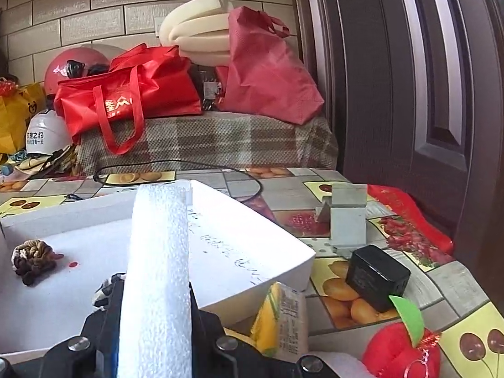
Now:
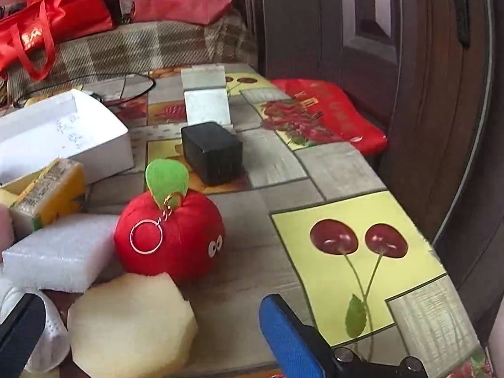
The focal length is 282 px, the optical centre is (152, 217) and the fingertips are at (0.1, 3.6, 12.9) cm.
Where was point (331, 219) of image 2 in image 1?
[467, 333]
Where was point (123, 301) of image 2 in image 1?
out of view
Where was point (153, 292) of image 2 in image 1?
out of view
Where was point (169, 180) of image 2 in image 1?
[414, 320]
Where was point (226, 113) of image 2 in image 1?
[363, 232]
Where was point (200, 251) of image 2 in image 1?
out of view
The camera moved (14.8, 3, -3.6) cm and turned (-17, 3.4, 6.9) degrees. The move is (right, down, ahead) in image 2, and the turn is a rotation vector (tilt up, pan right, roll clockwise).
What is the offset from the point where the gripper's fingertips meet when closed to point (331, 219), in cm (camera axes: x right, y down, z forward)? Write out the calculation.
Same point in image 1: (467, 333)
Lens distortion: too large to triangulate
Depth by eye ≈ 17.8 cm
Right of the camera ≈ 13.2 cm
Down from the camera ≈ 0.2 cm
Offset = (right, down, depth) − fingertips = (13.2, 0.2, 17.8) − (0.1, 3.6, 12.9) = (13.1, -3.4, 4.9) cm
Between the fingers? no
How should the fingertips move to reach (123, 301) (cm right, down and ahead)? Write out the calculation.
Same point in image 1: out of view, so can't triangulate
Depth by eye ≈ 13.2 cm
Right of the camera ≈ -1.4 cm
Down from the camera ≈ 4.1 cm
Offset = (right, down, depth) − fingertips = (-1.4, 4.1, 13.2) − (0.1, 3.6, 12.9) = (-1.5, 0.5, 0.3) cm
Between the fingers? yes
